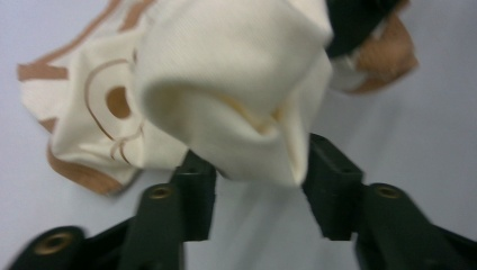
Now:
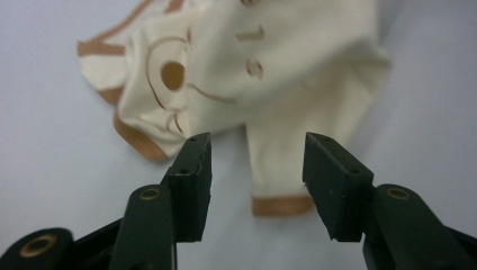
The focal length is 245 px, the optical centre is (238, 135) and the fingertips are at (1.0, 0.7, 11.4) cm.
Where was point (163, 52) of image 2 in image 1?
[109, 76]
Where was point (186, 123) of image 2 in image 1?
[138, 149]
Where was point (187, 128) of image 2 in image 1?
[139, 154]
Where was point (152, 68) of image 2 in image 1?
[94, 94]
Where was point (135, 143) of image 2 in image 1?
[81, 179]
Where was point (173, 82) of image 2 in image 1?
[121, 109]
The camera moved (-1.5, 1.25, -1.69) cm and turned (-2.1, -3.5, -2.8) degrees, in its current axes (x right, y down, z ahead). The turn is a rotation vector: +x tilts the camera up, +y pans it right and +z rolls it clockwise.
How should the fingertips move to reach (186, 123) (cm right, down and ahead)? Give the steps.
In image 1: (138, 149)
Lens distortion: small
Without the rotation = (138, 149) rotated by (2.1, 3.5, 2.8) degrees = (155, 135)
Shift in x = 155 - 186 = -31 px
Pixels from centre = 155 - 238 = -83 px
Depth = (focal length · move right - pixels from centre · move ahead) / shift = (245 · (-1.5) - (-83) · (-1.69)) / (-31) = (-367.5 - 140.27) / (-31) = -507.77 / (-31) = 16.4 cm
Right of the camera = (x - centre x) · depth / focal length = (186 - 238) · 16.4 / 245 = -3.5 cm
Down from the camera = (y - centre y) · depth / focal length = (123 - 135) · 16.4 / 245 = -0.8 cm
From the fingertips = (right, down, depth) - fingertips = (-3.5, -0.8, 16.4) - (1.0, 0.7, 11.4) = (-4.5, -1.5, 5.0) cm
Between the fingers? no
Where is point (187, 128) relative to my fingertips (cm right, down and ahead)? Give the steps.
In image 1: (139, 154)
Lens distortion: small
Without the rotation = (139, 154) rotated by (2.1, 3.5, 2.8) degrees = (156, 140)
Shift in x = 156 - 187 = -31 px
Pixels from centre = 156 - 238 = -82 px
Depth = (focal length · move right - pixels from centre · move ahead) / shift = (245 · (-1.5) - (-82) · (-1.69)) / (-31) = (-367.5 - 138.58) / (-31) = -506.08 / (-31) = 16.3 cm
Right of the camera = (x - centre x) · depth / focal length = (187 - 238) · 16.3 / 245 = -3.4 cm
Down from the camera = (y - centre y) · depth / focal length = (128 - 135) · 16.3 / 245 = -0.5 cm
From the fingertips = (right, down, depth) - fingertips = (-3.4, -0.5, 16.3) - (1.0, 0.7, 11.4) = (-4.4, -1.2, 4.9) cm
Between the fingers? no
